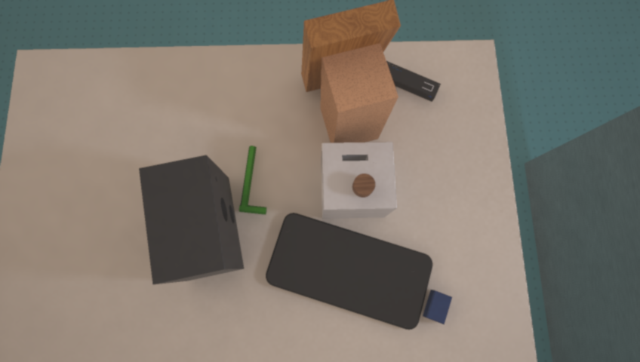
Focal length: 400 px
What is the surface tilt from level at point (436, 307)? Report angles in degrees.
0
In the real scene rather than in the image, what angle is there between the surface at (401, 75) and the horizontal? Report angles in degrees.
0
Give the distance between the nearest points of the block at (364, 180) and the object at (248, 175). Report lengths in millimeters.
54
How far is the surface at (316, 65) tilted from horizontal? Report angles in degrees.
78
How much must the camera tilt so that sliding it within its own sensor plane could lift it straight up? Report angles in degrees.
78
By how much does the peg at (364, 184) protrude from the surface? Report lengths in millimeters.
12
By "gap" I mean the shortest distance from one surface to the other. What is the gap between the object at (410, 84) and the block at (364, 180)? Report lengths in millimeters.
81
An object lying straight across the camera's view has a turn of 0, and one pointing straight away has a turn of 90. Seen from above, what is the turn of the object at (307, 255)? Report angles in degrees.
17
